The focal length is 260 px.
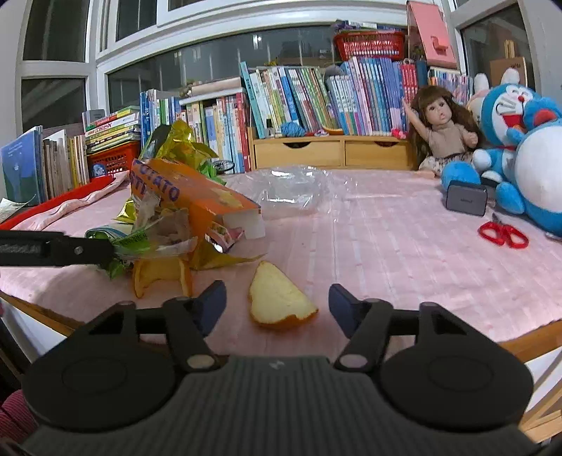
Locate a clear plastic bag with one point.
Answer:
(291,191)

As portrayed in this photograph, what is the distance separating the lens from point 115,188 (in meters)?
0.66

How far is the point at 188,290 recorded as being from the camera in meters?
0.20

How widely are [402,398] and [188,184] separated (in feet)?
0.76

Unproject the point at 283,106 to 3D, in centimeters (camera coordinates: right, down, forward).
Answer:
(1.4, -34.4, 71.4)

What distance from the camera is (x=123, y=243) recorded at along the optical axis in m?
0.19

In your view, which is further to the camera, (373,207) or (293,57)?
(293,57)

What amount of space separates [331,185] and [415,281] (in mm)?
202

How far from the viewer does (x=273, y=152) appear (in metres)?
0.70

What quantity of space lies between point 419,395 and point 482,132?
589mm

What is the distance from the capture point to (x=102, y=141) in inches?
28.05

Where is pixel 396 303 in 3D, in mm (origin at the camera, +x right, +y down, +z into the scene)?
(87, 58, 172)

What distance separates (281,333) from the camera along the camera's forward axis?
15.9 centimetres

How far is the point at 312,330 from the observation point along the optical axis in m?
0.16

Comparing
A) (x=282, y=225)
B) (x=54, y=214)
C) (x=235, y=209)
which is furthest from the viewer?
(x=54, y=214)

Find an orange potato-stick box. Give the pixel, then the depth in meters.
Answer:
(197, 196), 0.219 meters

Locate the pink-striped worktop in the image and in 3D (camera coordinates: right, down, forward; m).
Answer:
[403,253], at (0.124, 0.029, 0.238)

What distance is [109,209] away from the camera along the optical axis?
0.48 metres

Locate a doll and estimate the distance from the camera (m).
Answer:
(442, 137), 0.510 m

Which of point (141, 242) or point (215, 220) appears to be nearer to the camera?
point (141, 242)

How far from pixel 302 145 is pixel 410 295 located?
58.5 cm
